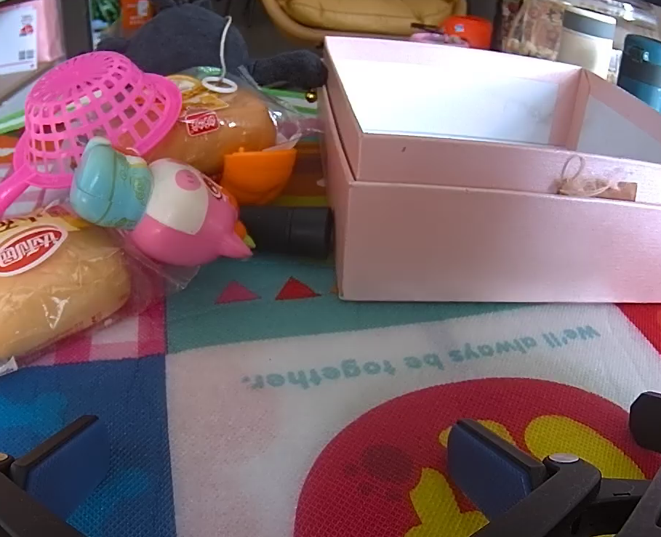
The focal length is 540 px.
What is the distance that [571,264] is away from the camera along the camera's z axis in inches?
8.27

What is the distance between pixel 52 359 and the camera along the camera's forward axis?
0.571 feet

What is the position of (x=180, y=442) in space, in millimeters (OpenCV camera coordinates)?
(-44, 52, 153)

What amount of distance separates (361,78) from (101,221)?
235 millimetres

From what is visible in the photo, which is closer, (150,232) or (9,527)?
(9,527)

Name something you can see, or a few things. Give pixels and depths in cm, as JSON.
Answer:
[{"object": "black cylinder", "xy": [289, 229], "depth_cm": 23.1}, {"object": "pink plastic sieve", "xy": [86, 114], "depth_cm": 19.4}, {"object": "open pink box", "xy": [529, 223], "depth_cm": 19.8}, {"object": "dark plush", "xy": [202, 41], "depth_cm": 27.0}, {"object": "pink pig toy", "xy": [179, 212], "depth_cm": 17.7}, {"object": "colourful mat", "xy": [275, 361], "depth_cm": 18.5}]

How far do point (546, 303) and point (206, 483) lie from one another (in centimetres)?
15.9

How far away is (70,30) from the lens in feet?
6.617

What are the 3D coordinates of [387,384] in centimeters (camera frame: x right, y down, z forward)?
(1.9, 3.9, 17.9)

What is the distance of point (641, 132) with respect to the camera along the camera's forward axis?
293 mm

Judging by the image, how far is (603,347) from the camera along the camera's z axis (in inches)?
7.94

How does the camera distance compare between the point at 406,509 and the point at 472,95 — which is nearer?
the point at 406,509

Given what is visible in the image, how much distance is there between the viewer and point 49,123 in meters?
0.191

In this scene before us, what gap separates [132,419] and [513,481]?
11.5cm

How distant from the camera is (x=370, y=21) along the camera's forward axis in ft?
5.761

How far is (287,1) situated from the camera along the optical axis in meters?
1.738

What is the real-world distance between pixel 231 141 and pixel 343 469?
0.150m
